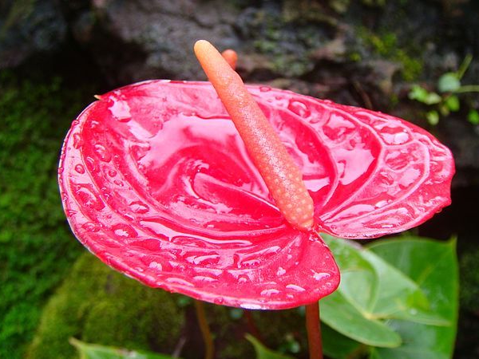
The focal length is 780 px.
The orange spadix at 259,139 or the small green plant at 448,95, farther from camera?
the small green plant
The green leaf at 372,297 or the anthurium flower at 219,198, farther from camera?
the green leaf
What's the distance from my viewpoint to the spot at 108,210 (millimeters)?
215 mm
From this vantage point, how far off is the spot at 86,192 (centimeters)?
21.5 cm
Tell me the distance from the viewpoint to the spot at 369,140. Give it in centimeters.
24.5 cm
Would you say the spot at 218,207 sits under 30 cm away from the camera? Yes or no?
yes
